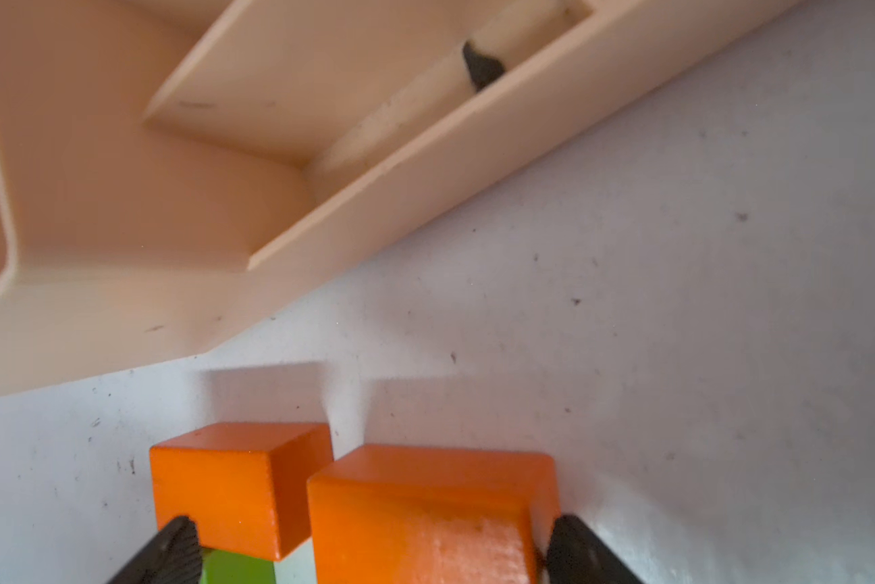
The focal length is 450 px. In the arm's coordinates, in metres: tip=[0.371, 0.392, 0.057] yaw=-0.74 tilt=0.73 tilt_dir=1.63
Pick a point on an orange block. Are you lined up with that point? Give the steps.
Orange block: pixel (429, 523)
Where the gripper would land if lowered vertically: (415, 514)
Error right in the picture ≈ 0.003 m
Error up in the picture ≈ -0.001 m
Picture right, in the arm's axes = (cos(yaw), sin(yaw)) = (cos(-0.74), sin(-0.74)) = (0.738, -0.674)
Picture up, in the arm's axes = (-sin(yaw), cos(yaw)) = (0.674, 0.738)
Move = error right · picture right + error up · picture up = 0.003 · (0.738, -0.674) + (-0.001) · (0.674, 0.738) = (0.002, -0.003) m
Target = tip + move = (0.371, 0.392) + (0.002, -0.003) = (0.373, 0.389) m
Distance to move = √(0.002² + (-0.003)²) = 0.004 m
Lined up (within 0.02 m)? 0.004 < 0.02, so yes
